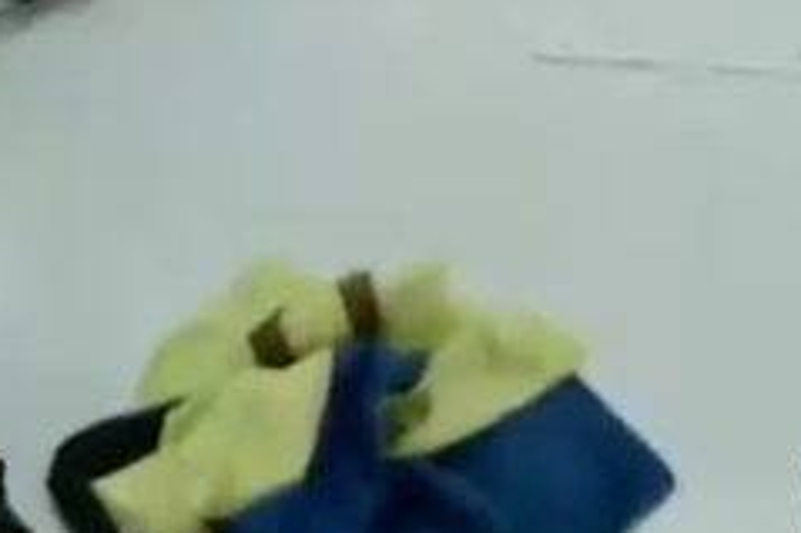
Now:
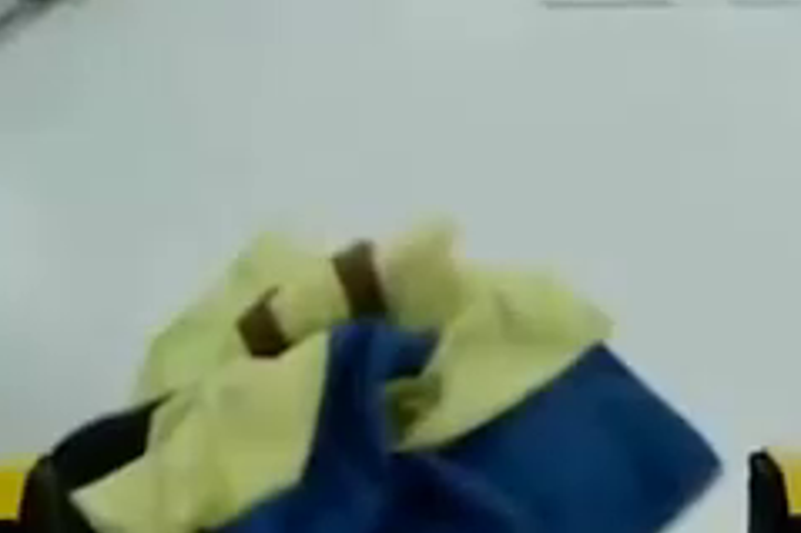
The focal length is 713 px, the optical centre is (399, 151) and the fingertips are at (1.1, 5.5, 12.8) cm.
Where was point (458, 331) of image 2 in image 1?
[446, 354]
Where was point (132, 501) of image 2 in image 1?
[149, 490]
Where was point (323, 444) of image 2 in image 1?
[324, 448]
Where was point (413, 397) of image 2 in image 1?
[405, 410]
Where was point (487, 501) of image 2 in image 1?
[472, 505]
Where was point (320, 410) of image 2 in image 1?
[322, 418]
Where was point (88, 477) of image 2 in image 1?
[104, 469]
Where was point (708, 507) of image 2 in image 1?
[661, 518]
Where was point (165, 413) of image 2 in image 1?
[179, 414]
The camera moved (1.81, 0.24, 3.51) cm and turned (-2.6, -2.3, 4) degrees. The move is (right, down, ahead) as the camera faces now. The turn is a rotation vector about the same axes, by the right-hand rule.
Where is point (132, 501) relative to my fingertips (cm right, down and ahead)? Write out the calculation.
Same point in image 1: (149, 490)
Lens distortion: too large to triangulate
Estimated depth: about 24.1 cm
Right of the camera: about -10.5 cm
Down from the camera: about 13.7 cm
From the fingertips = (right, down, depth) - fingertips = (-10.5, 13.7, 24.1) - (1.1, 5.5, 12.8) = (-11.6, 8.2, 11.3) cm
Is that point where the fingertips would close? no
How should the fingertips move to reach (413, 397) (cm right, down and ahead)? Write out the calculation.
Same point in image 1: (405, 410)
Lens distortion: small
With the camera's turn undone = (405, 410) rotated by (2.6, 2.3, -4) degrees = (450, 372)
Disparity in x = 450 - 413 = 37 px
Pixels from centre = 450 - 399 = 51 px
Depth = (focal length * move right - pixels from centre * move ahead) / disparity = (713 * 1.81 - 51 * 3.51) / 37 = (1290.53 - 179.01) / 37 = 1111.52 / 37 = 30.0 cm
Right of the camera: about 0.6 cm
Down from the camera: about 10.8 cm
From the fingertips = (right, down, depth) - fingertips = (0.6, 10.8, 30.0) - (1.1, 5.5, 12.8) = (-0.5, 5.3, 17.2) cm
Is that point where the fingertips would close? no
